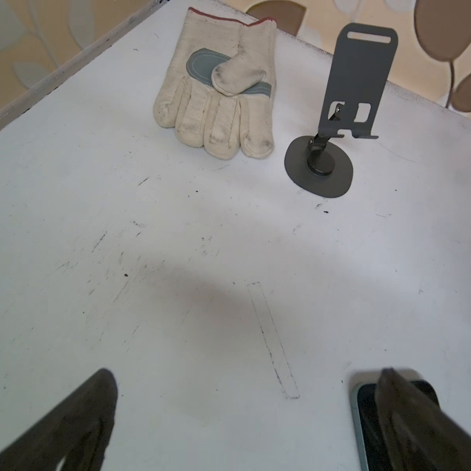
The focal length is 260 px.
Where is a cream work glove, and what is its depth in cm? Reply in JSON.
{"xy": [218, 93], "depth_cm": 31.1}
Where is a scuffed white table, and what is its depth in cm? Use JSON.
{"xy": [76, 244], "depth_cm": 22.2}
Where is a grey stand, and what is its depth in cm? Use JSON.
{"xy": [357, 81], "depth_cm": 23.6}
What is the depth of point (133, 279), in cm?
21.8
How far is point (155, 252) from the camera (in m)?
0.231
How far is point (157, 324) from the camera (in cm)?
20.6
